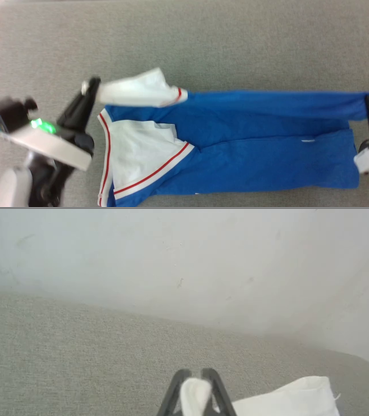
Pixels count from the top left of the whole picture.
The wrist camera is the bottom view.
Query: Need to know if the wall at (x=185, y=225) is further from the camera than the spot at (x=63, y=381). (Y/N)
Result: Y
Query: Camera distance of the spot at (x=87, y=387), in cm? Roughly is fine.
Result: 24 cm
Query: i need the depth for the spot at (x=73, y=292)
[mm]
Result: 453 mm
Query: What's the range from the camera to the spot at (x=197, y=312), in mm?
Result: 543 mm
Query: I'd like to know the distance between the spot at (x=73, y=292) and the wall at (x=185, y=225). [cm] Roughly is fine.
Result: 20 cm
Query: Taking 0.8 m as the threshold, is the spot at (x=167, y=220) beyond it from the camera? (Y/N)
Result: N
